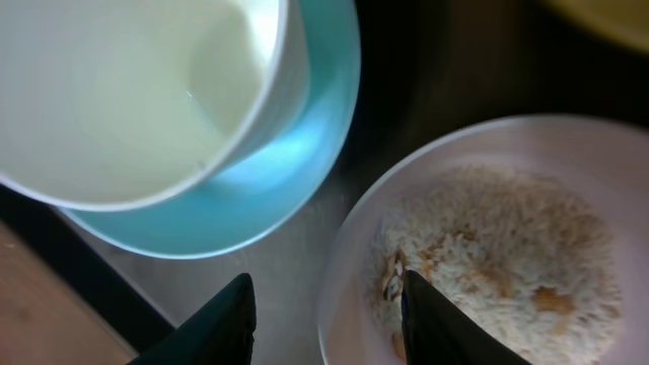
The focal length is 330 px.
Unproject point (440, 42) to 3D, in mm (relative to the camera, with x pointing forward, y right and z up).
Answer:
(129, 47, 55)

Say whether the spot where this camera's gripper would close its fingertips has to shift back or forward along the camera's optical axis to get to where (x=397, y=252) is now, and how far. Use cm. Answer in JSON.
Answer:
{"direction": "forward", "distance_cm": 3.5}

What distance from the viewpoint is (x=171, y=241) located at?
0.112 m

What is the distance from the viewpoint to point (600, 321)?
0.125 m

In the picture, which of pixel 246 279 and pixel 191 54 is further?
pixel 191 54

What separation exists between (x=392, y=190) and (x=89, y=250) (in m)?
0.153

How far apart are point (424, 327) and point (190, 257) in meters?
0.074

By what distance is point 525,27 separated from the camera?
0.124m

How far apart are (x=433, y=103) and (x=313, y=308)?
0.342 ft

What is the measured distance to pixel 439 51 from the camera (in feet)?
0.426

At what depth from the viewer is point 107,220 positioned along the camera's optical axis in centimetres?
11.2

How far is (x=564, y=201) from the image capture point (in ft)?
0.388

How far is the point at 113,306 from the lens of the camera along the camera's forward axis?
16.6 centimetres

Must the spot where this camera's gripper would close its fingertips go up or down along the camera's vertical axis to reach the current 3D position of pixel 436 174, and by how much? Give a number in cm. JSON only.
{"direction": "up", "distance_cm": 3.7}

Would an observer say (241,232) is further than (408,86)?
No

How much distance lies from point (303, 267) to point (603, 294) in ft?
0.389

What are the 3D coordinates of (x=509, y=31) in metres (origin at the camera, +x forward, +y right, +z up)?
(0.125, 0.072, 0.057)

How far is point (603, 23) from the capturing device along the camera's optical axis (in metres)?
0.113

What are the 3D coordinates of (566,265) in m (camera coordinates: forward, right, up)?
(0.125, 0.094, -0.032)

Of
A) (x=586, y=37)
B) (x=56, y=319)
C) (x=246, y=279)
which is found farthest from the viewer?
(x=56, y=319)

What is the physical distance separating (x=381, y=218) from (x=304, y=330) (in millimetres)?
69

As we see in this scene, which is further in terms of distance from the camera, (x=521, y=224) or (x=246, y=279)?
(x=521, y=224)

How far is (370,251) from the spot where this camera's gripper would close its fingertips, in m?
0.039

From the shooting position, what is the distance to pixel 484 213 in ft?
0.408

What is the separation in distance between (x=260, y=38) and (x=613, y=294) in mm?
169

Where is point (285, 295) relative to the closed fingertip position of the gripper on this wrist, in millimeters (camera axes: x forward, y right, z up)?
(58, -17, -19)

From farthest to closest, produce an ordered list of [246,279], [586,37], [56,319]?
1. [56,319]
2. [586,37]
3. [246,279]
